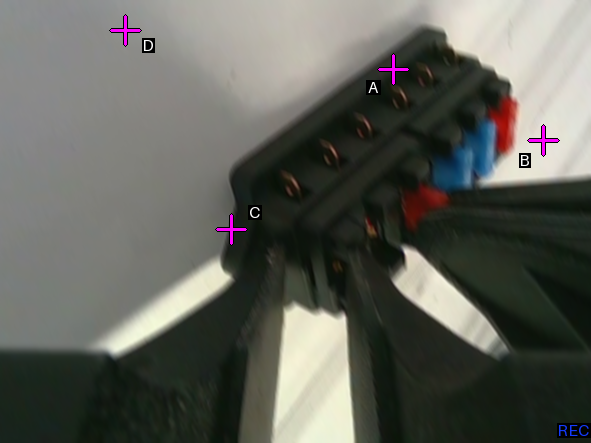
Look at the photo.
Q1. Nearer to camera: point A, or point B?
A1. point A

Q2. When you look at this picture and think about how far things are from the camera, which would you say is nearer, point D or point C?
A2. point D

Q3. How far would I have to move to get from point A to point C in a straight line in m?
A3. 0.069

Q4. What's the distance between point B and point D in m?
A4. 0.291

